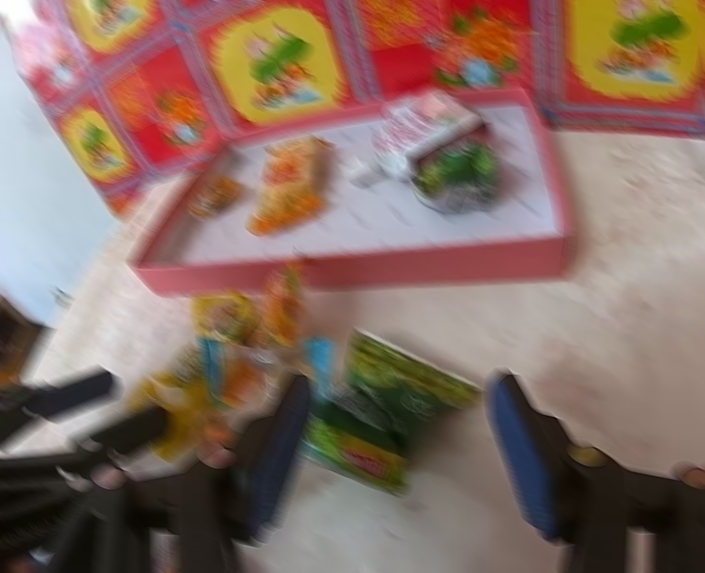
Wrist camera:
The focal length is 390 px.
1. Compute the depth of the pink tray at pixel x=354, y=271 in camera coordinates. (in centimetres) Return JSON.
{"result_cm": 19.7}
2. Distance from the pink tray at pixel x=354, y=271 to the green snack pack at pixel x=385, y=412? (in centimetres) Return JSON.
{"result_cm": 8.5}
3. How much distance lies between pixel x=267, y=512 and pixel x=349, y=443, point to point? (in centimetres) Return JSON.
{"result_cm": 5.6}
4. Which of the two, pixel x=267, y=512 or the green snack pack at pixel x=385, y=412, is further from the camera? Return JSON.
{"result": "green snack pack at pixel x=385, y=412"}
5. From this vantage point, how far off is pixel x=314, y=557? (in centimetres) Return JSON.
{"result_cm": 12.7}
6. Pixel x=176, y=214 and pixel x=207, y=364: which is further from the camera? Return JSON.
{"result": "pixel x=176, y=214"}
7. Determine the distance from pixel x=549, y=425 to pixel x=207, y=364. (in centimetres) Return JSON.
{"result_cm": 14.7}
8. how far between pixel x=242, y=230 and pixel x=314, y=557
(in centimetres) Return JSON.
{"result_cm": 22.2}
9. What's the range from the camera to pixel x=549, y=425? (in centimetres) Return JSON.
{"result_cm": 8.1}
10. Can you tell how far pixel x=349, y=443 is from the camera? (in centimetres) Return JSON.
{"result_cm": 12.5}
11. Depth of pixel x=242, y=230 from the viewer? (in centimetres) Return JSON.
{"result_cm": 27.9}
